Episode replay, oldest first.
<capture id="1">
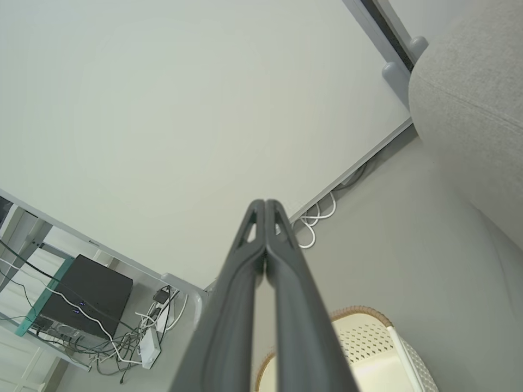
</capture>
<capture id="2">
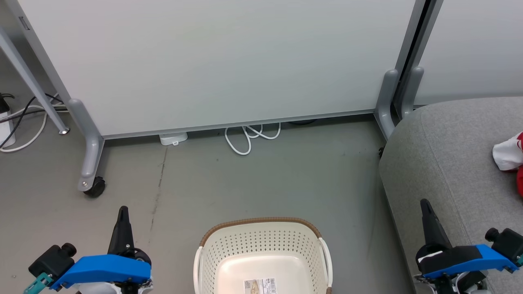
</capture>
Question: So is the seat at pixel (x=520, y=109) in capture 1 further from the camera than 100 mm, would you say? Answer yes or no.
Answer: Yes.

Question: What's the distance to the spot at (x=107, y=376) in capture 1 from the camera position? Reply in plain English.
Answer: Approximately 1427 mm.

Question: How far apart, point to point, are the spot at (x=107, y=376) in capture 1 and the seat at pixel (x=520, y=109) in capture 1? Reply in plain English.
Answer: Around 1927 mm.

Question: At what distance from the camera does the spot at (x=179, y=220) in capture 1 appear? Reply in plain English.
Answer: 845 mm from the camera.

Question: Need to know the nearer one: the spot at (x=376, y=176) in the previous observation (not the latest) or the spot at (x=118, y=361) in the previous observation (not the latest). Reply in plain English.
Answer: The spot at (x=376, y=176) in the previous observation (not the latest), it seems.

